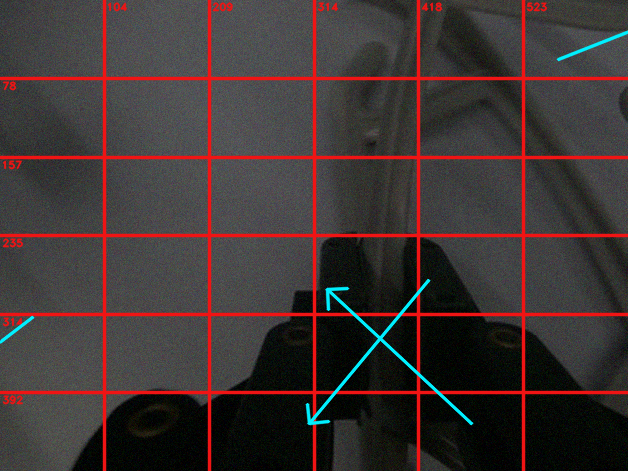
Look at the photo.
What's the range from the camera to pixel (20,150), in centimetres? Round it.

16

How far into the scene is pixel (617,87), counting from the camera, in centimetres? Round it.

16

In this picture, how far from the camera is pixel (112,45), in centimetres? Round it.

17

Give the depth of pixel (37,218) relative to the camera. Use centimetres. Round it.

15

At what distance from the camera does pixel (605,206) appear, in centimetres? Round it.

15

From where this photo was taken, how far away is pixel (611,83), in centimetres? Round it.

16

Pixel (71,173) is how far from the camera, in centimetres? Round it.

16

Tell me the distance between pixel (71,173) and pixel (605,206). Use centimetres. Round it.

19

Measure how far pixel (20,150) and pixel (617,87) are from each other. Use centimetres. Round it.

23

